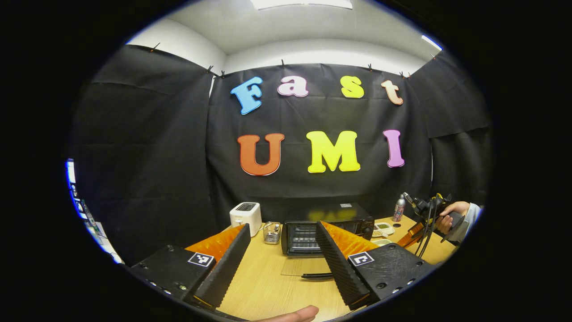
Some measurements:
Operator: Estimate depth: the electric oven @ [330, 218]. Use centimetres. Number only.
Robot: 43.5
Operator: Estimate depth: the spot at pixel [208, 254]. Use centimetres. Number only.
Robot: 7.3
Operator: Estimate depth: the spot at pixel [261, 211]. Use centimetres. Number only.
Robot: 86.3
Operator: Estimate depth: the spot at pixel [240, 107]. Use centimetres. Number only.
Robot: 97.3
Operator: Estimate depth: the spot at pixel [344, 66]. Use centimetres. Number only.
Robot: 88.5
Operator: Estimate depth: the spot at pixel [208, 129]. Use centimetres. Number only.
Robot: 92.6
